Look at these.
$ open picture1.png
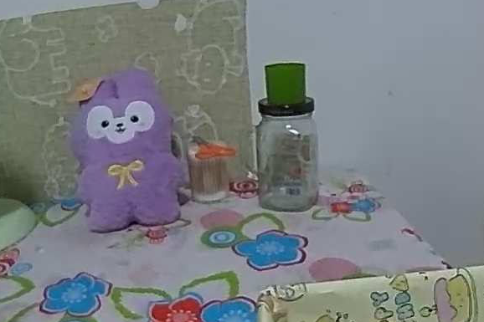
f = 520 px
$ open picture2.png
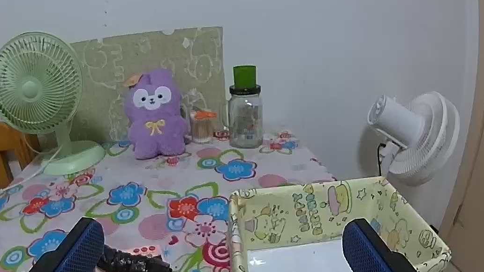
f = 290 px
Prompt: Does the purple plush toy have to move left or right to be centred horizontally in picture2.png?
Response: right

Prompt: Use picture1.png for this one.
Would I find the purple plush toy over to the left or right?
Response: left

